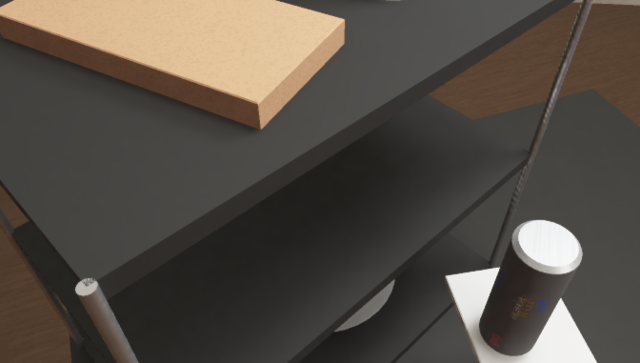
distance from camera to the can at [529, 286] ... 412 millimeters.
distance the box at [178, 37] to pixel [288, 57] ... 76 millimeters.
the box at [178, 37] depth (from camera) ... 369 millimeters.
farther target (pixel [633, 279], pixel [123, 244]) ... Pixel [633, 279].
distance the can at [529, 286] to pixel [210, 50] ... 288 millimeters.
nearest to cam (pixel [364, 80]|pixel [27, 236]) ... Pixel [364, 80].
